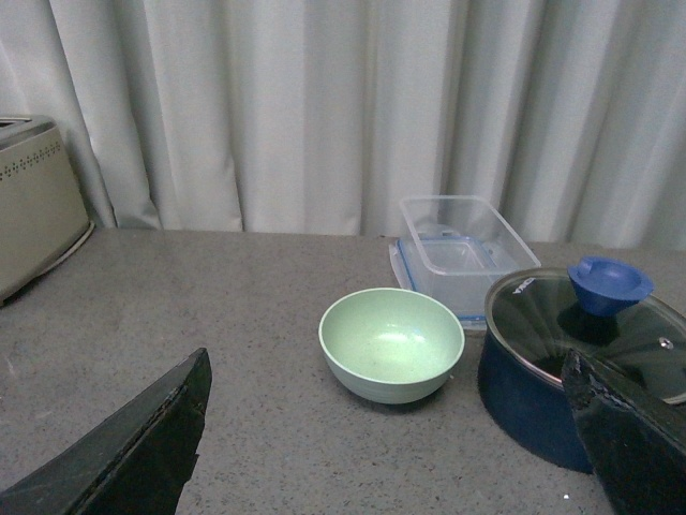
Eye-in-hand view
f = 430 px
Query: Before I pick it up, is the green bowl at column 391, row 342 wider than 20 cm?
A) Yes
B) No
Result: B
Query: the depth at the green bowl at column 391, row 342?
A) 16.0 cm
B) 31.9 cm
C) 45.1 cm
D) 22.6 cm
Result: C
